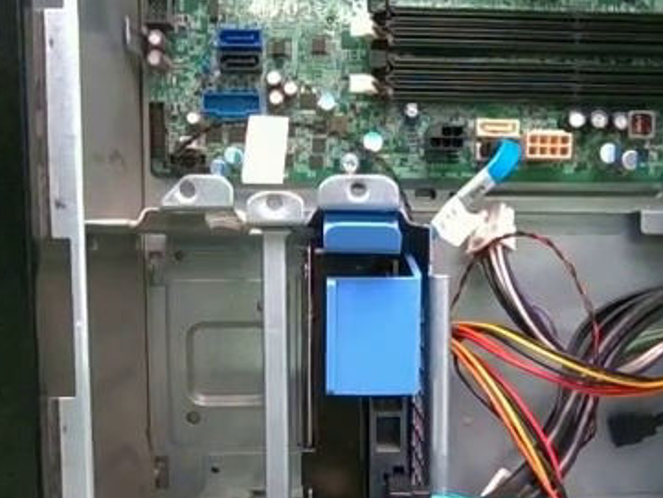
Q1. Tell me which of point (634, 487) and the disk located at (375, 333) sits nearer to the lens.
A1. the disk located at (375, 333)

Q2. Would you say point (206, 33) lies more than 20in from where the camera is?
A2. no

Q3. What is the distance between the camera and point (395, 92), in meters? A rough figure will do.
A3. about 0.29m

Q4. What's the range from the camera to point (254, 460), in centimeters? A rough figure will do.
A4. about 31cm

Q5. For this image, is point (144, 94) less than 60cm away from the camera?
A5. yes

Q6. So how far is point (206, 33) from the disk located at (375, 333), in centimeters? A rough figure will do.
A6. about 18cm

